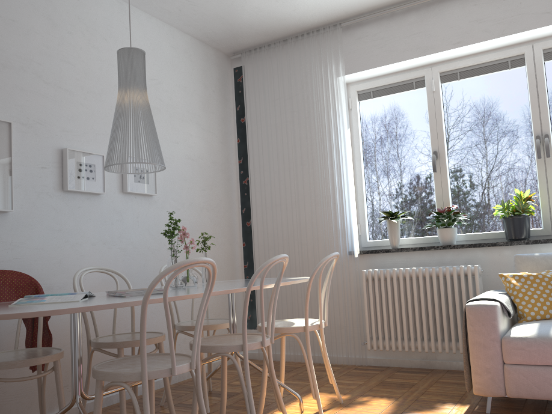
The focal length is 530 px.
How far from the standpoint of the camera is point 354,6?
14.3ft

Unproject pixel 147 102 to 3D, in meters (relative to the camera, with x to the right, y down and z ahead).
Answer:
(-0.62, -0.51, 2.59)

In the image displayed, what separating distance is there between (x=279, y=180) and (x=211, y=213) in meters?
0.67

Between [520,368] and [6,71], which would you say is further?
[6,71]

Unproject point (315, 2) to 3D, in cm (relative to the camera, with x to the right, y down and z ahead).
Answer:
(32, -162, 424)

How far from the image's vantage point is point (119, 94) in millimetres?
2564

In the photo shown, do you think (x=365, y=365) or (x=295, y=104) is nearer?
(x=365, y=365)

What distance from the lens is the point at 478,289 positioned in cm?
376

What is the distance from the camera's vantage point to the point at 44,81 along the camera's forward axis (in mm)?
3334

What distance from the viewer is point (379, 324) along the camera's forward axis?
13.5 ft

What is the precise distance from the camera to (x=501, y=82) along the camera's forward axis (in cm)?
422

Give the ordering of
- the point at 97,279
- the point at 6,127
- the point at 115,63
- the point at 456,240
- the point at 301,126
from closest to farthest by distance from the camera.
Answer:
the point at 6,127 → the point at 97,279 → the point at 115,63 → the point at 456,240 → the point at 301,126

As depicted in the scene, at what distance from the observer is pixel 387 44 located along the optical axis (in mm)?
4440

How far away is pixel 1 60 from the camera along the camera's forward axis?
10.1 feet

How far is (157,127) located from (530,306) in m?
2.91

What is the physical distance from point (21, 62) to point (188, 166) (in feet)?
5.27

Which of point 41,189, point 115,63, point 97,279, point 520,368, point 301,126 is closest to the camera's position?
point 520,368

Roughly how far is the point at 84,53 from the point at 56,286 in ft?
5.22

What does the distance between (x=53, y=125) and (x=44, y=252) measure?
2.66ft

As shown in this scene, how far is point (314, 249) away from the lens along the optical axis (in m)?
4.57

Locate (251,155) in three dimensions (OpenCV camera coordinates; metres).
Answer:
(-0.23, -0.48, 4.97)

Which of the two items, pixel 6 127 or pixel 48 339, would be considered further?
pixel 6 127

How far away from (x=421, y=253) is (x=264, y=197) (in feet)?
4.83
